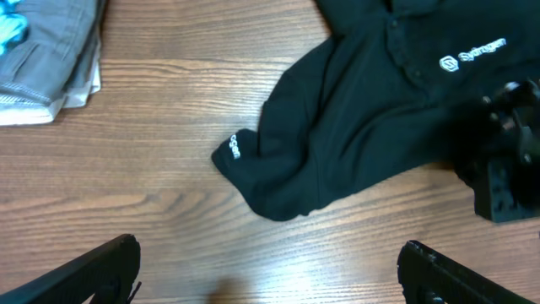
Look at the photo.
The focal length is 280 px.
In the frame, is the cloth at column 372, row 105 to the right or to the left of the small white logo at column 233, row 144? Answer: Right.
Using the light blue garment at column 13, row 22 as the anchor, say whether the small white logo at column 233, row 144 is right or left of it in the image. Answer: Right.
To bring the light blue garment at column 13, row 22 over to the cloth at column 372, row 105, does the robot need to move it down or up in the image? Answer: Down.
